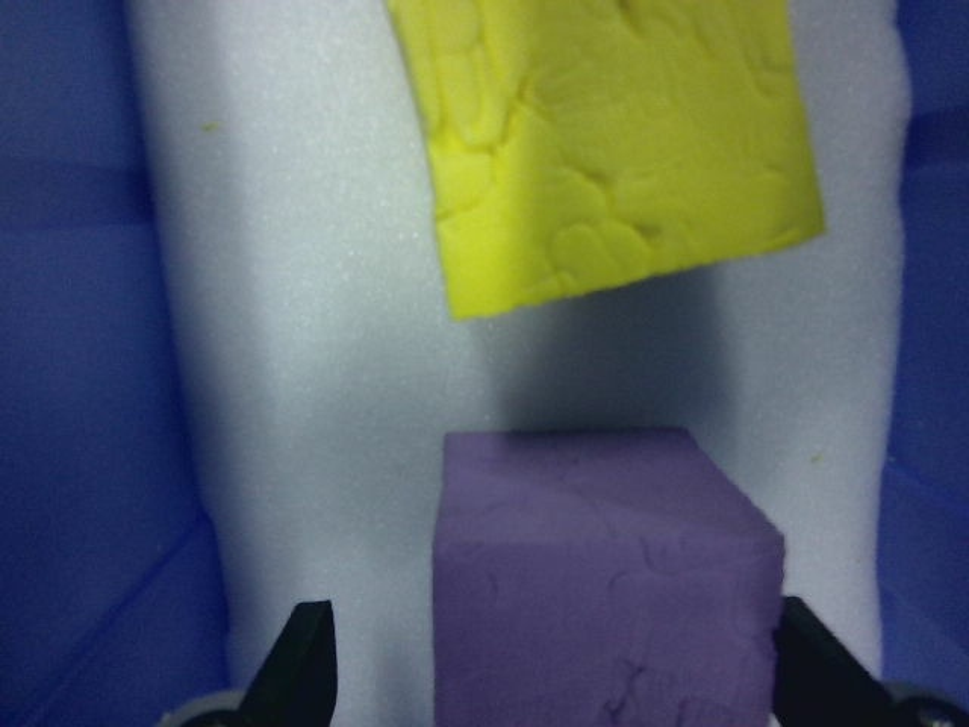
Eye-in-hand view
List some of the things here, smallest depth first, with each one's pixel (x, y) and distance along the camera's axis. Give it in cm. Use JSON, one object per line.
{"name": "yellow foam block", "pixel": [576, 147], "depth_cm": 10.8}
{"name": "purple foam block", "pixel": [586, 579], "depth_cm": 12.2}
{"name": "blue plastic bin", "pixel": [112, 606], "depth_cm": 13.8}
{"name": "blue plastic bin", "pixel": [924, 542], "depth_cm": 16.5}

